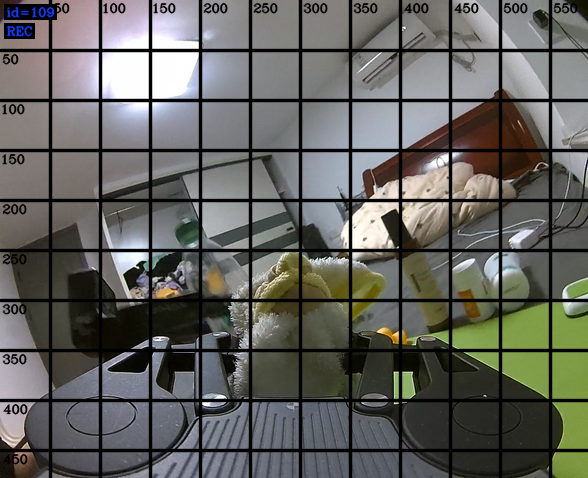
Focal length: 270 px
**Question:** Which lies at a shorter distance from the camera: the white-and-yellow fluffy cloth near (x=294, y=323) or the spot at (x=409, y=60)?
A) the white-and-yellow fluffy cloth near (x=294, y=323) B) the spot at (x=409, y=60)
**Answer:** A) the white-and-yellow fluffy cloth near (x=294, y=323)

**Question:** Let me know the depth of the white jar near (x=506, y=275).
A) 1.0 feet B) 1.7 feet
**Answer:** A) 1.0 feet

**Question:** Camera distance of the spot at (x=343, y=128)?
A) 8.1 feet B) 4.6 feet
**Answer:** A) 8.1 feet

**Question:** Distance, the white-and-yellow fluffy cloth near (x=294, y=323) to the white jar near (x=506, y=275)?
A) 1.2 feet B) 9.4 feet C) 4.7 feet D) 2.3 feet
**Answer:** A) 1.2 feet

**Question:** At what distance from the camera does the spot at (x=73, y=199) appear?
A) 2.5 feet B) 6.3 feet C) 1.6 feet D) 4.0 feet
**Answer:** B) 6.3 feet

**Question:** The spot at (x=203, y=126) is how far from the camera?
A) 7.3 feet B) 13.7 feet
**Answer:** A) 7.3 feet

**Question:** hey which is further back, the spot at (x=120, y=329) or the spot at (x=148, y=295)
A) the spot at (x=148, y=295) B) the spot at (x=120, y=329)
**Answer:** A) the spot at (x=148, y=295)

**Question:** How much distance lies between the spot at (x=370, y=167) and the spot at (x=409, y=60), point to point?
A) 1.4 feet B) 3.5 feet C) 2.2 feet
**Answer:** B) 3.5 feet

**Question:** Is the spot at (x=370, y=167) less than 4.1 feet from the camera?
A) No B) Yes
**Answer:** A) No

